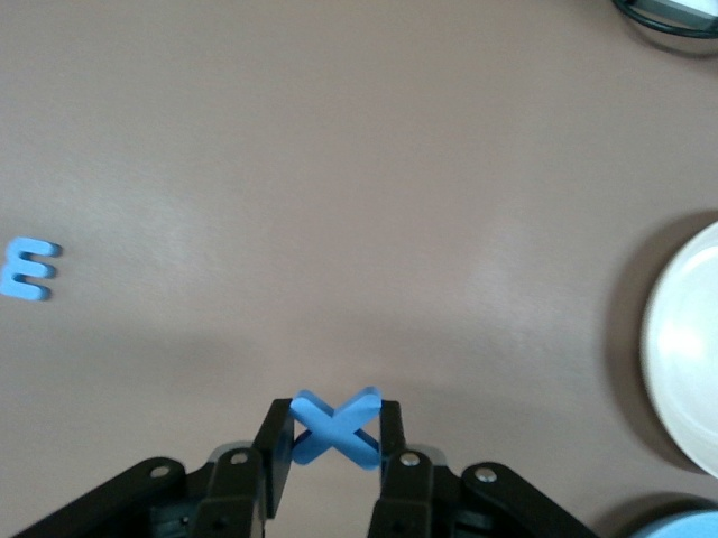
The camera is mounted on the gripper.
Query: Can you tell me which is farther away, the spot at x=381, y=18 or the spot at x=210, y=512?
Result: the spot at x=381, y=18
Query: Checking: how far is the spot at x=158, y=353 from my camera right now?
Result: approx. 27.5 cm
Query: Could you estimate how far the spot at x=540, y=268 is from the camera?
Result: approx. 30.8 cm
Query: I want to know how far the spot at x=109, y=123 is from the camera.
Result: approx. 27.5 cm
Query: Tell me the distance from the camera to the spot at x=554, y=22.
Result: approx. 31.5 cm
